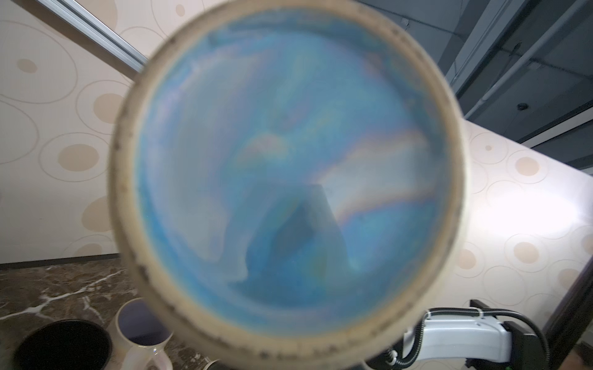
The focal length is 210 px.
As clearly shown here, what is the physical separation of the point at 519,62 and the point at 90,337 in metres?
2.77

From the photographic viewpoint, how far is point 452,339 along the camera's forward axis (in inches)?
12.72

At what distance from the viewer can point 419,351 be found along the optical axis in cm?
31.2

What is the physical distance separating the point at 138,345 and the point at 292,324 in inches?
13.73

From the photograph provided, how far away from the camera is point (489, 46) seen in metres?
2.01

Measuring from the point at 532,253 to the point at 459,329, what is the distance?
0.53 meters

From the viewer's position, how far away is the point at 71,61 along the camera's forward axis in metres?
0.33

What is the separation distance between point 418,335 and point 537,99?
3.47 m

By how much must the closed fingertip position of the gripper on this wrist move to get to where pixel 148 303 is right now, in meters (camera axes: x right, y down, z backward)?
(-0.049, -0.014, 0.024)

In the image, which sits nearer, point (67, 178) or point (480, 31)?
point (67, 178)

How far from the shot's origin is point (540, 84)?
7.370 ft

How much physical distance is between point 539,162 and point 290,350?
3.148 ft

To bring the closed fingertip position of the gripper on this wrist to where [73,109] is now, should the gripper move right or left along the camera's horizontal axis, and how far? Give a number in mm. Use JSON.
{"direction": "left", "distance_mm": 389}

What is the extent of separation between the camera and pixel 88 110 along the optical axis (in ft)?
1.25

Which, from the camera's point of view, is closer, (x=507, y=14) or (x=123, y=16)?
(x=123, y=16)

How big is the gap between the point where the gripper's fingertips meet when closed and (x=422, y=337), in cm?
33.8

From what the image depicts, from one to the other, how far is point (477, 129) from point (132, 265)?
0.94 meters

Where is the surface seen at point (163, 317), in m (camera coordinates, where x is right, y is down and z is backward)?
(-0.043, 0.041, -0.069)

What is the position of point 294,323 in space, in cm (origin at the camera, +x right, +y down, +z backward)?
(0.0, 4.5, -7.3)

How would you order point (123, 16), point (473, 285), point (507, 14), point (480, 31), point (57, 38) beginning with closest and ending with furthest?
point (57, 38)
point (123, 16)
point (473, 285)
point (507, 14)
point (480, 31)

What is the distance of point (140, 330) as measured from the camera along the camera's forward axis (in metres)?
0.36

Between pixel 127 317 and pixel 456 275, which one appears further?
pixel 456 275

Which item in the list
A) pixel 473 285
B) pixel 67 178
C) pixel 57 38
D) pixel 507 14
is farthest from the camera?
pixel 507 14

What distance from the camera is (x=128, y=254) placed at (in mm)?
74

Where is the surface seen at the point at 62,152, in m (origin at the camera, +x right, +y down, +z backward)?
(-0.432, -0.058, -0.384)

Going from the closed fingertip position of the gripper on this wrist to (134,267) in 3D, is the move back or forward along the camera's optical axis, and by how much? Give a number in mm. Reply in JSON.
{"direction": "back", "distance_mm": 21}

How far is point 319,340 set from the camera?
68 mm
